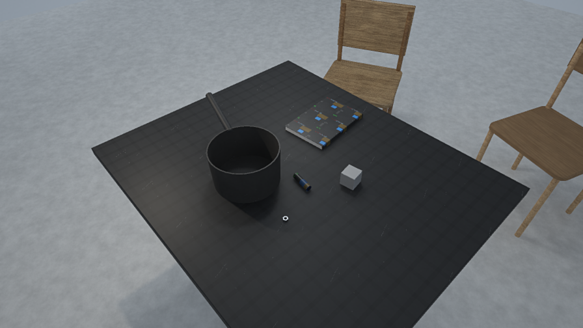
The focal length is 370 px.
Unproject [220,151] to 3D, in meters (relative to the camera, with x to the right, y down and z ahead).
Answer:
(-0.209, -0.035, 1.074)

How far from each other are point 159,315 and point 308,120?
112.3cm

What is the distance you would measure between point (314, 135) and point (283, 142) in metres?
0.104

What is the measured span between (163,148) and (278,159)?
42.1 centimetres

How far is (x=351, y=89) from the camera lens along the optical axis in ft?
6.972

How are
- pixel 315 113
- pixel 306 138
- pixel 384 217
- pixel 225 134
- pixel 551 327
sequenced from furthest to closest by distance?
pixel 551 327
pixel 315 113
pixel 306 138
pixel 225 134
pixel 384 217

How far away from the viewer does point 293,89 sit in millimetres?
1416

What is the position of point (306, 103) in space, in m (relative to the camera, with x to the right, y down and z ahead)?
(0.056, -0.224, 1.348)

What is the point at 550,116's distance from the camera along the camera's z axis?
191.8 cm

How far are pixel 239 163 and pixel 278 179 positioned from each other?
0.152 m

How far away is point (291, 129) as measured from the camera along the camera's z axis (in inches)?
47.60

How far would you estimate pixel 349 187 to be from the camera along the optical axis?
1034 mm

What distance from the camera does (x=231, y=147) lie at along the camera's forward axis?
109.8 cm

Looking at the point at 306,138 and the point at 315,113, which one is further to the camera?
the point at 315,113

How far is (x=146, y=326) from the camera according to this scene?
1.606m

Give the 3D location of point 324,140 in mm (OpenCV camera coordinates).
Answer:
(105, -76, 1166)

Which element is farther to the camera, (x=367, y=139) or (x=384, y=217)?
(x=367, y=139)

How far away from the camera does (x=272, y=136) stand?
41.11 inches

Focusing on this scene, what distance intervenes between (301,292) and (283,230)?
0.175 m

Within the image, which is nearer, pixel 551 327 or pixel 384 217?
pixel 384 217

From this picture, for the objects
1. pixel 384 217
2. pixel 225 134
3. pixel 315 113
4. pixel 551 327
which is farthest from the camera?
pixel 551 327

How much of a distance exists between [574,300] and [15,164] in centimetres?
321.6

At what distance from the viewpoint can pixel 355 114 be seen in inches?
49.82
